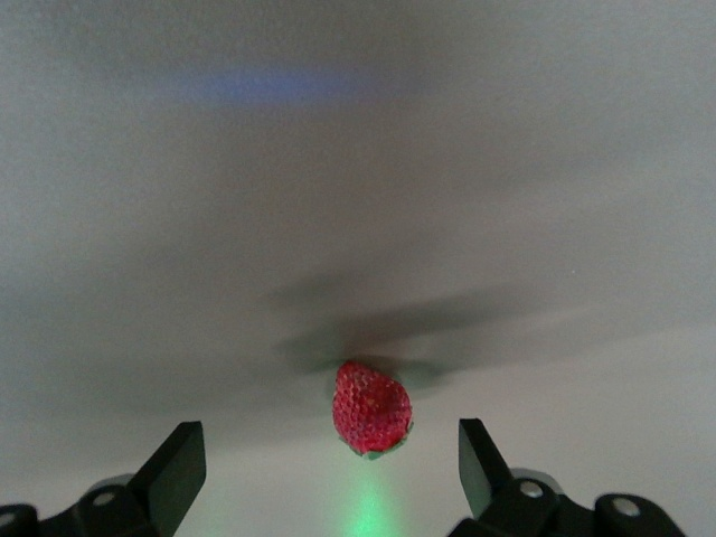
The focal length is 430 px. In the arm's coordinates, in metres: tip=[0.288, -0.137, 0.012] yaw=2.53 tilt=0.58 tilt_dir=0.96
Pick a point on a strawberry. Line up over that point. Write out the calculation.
Strawberry: pixel (373, 407)
Going straight down, the gripper lands at: (332, 417)
Offset right in the image ≈ 0.016 m
Offset up in the image ≈ 0.012 m
Image right, in the arm's axes = (cos(yaw), sin(yaw)) = (cos(2.53), sin(2.53)) = (-0.819, 0.574)
Image up, in the arm's axes = (-sin(yaw), cos(yaw)) = (-0.574, -0.819)
Move = offset right × image right + offset up × image up = 0.016 × (-0.819, 0.574) + 0.012 × (-0.574, -0.819) = (-0.020, -0.001) m
Goal = tip + move = (0.288, -0.137) + (-0.020, -0.001) = (0.268, -0.138) m
Distance to move = √((-0.020)² + (-0.001)²) = 0.02002 m
Lined up to begin with (within 0.02 m)? 0.02002 ≥ 0.02, so no
